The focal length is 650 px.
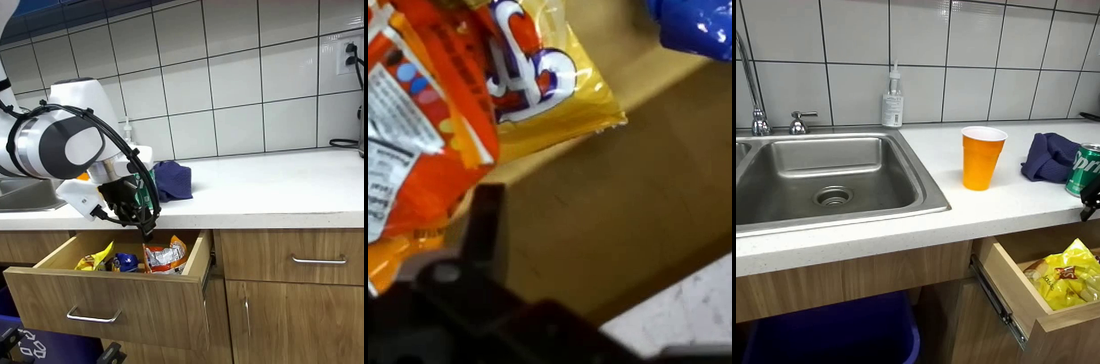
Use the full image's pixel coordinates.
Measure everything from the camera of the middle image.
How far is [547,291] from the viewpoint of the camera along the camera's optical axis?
34.0 cm

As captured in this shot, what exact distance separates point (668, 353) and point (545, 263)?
0.226m

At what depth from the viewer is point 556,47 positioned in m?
0.228

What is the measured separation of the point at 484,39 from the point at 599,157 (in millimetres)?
93

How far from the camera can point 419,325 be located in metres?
0.114

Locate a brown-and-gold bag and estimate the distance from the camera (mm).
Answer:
[563,77], 234 mm

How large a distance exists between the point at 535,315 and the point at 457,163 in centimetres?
8.4

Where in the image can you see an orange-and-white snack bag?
(368, 113)

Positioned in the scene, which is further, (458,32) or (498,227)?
(458,32)

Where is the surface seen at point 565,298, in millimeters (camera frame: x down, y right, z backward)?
(60, 8, -344)

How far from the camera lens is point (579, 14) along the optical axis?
0.246 m

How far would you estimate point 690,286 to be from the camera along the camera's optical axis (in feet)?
0.619

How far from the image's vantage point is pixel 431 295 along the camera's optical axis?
11.1cm

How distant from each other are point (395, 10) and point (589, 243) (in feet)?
0.578

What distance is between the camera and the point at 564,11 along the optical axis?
226 mm

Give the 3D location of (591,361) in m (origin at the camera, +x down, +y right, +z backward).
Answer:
(0.024, 0.006, -0.089)

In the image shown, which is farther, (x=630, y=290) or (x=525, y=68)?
(x=630, y=290)

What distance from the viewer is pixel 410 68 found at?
171 mm

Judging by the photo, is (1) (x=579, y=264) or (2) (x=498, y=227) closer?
(2) (x=498, y=227)
